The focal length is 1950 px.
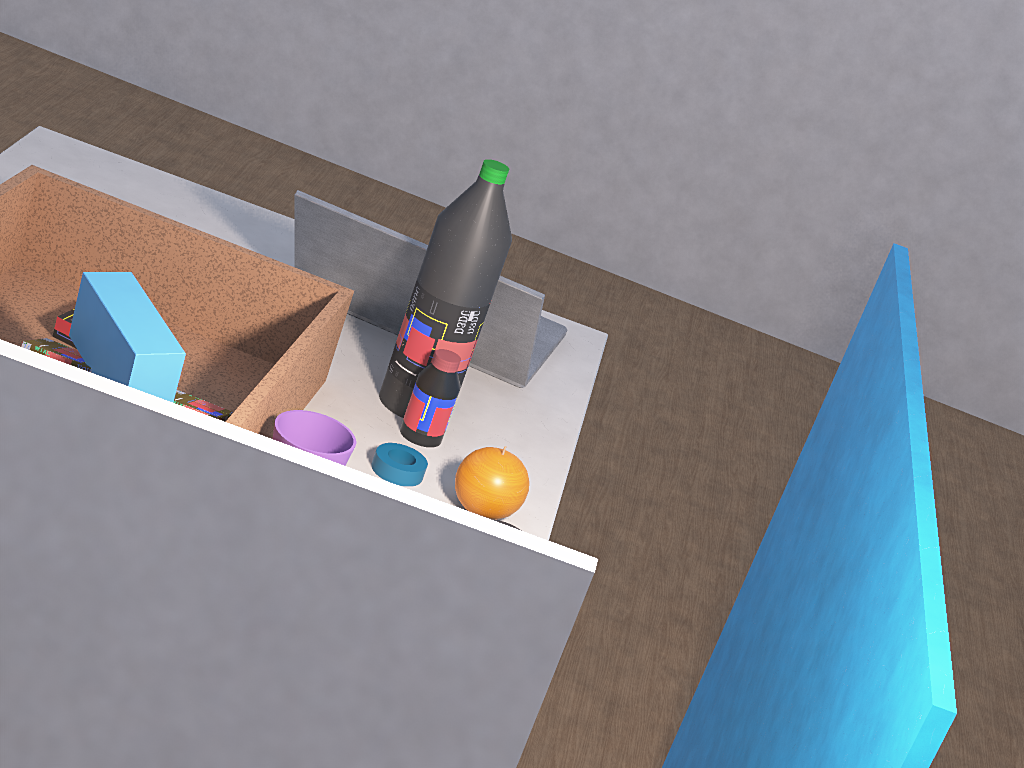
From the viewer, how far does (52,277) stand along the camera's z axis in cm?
226.4

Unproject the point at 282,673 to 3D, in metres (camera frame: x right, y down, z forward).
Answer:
(-0.167, 0.211, 1.418)

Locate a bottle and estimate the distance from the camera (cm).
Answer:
(432, 400), 216.9 cm

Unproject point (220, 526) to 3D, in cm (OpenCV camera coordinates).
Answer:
(-20.6, 10.1, 137.8)

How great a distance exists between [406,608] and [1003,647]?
295.3 cm

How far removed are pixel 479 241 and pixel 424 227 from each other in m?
3.01

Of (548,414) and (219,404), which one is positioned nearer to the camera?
(219,404)

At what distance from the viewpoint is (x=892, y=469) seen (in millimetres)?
2022

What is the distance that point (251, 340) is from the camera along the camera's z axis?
7.364 ft

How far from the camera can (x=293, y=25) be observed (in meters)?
5.22

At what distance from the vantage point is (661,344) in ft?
16.23

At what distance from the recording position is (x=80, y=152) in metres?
2.62

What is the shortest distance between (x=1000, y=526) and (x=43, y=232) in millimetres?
2970

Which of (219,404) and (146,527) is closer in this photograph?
(146,527)

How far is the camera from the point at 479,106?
5189mm

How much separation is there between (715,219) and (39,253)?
10.211 feet

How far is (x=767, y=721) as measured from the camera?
2.21 metres

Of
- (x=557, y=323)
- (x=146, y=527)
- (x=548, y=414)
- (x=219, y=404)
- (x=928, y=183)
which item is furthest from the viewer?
(x=928, y=183)
